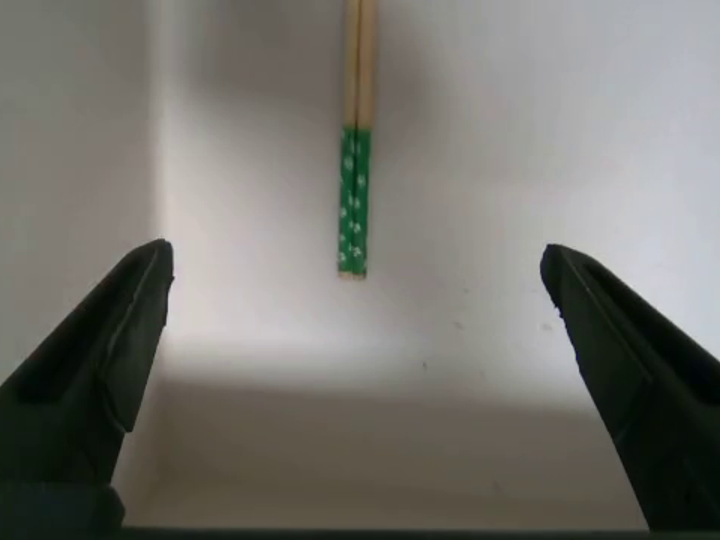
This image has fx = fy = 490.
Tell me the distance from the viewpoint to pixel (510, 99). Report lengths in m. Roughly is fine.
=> 0.25
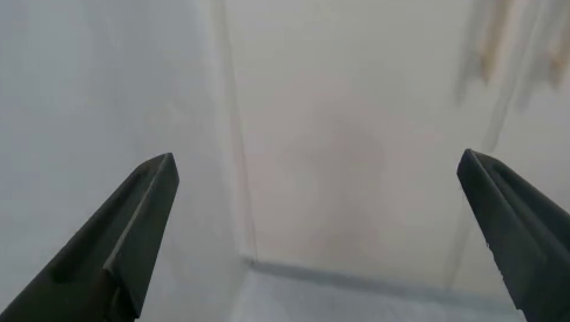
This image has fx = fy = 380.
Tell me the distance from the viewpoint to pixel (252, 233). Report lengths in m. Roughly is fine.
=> 0.80
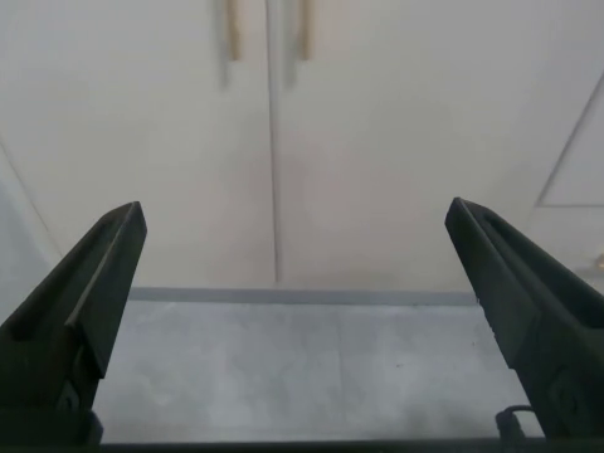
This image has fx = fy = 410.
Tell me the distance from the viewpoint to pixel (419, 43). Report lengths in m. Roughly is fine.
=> 0.50
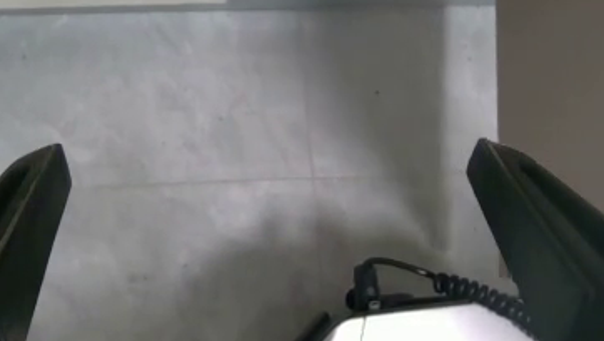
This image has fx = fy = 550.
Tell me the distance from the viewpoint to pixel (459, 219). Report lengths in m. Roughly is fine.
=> 0.86
